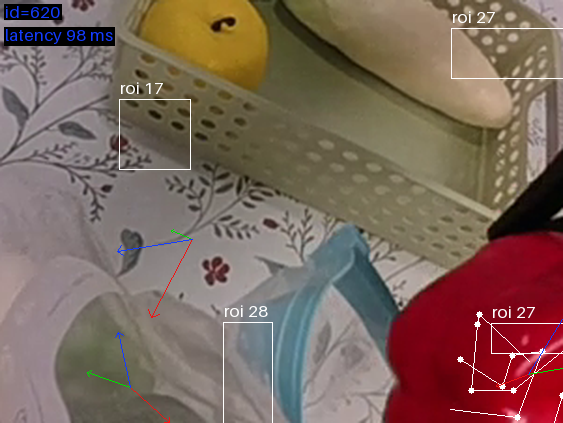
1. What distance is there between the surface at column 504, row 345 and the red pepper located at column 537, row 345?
0.8 centimeters.
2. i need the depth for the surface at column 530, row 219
18.9 centimeters.
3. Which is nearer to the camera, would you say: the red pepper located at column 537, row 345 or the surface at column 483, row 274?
The red pepper located at column 537, row 345.
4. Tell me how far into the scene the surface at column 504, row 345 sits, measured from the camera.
13.4 centimeters.
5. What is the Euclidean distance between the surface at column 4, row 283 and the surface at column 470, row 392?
25.0 centimeters.
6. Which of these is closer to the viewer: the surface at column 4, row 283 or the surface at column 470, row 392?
The surface at column 470, row 392.
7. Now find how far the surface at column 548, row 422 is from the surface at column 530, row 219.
7.4 centimeters.
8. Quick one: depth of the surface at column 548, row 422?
13.3 centimeters.
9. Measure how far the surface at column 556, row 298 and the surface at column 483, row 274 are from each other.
2.6 centimeters.
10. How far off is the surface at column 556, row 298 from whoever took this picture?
14.1 centimeters.
